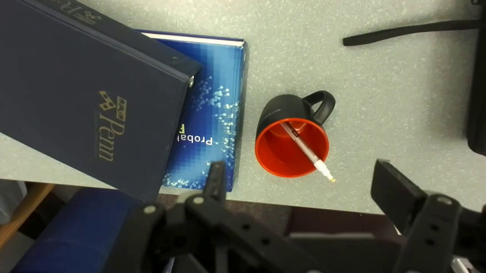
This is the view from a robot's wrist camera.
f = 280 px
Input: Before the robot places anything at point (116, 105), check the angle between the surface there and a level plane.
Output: ~13°
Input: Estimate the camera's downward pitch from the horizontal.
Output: ~56°
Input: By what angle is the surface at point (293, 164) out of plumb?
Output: ~0°
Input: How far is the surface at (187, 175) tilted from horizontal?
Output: ~1°
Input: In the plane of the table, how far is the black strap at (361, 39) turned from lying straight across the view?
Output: ~12°
